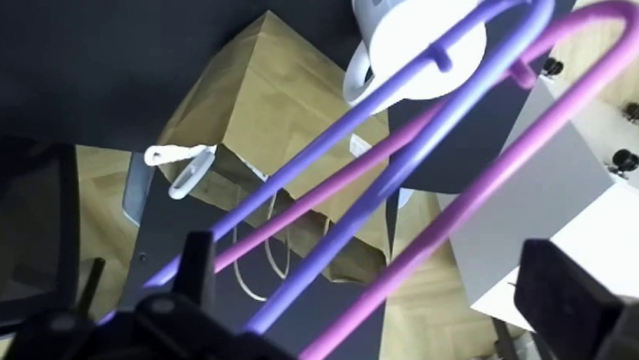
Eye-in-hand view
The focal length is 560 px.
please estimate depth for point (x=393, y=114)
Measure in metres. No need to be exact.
0.87 m
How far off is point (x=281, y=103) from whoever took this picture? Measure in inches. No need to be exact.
26 in
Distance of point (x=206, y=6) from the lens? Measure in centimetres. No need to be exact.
76 cm
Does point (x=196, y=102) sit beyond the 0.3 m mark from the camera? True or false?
true
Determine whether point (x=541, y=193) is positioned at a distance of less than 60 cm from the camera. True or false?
false
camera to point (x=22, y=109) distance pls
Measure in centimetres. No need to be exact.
85 cm
